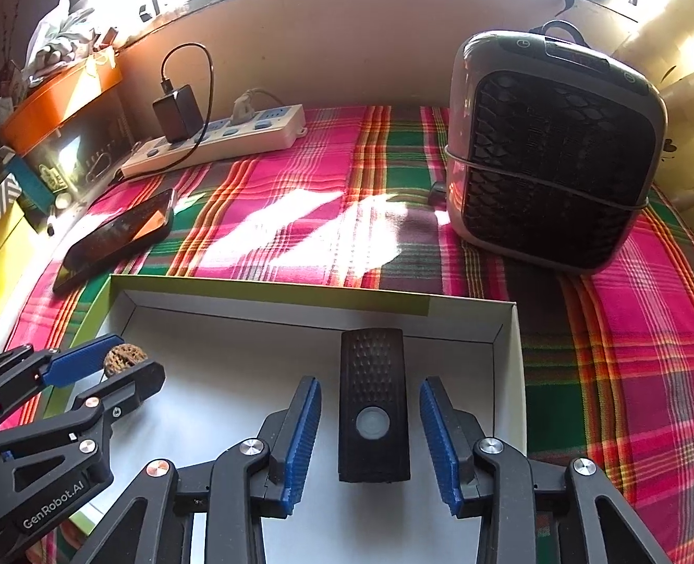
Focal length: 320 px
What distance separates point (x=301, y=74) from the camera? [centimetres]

Roughly 37.6 cm.

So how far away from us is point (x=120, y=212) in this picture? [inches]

Point (x=120, y=212) sits about 12.0 in away.

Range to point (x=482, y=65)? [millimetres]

110 mm, roughly.

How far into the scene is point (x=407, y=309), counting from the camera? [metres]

The camera is 0.138 m from point (x=407, y=309).

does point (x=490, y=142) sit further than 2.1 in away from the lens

yep

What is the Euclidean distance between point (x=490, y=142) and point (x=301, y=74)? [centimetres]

Around 35.6 cm.

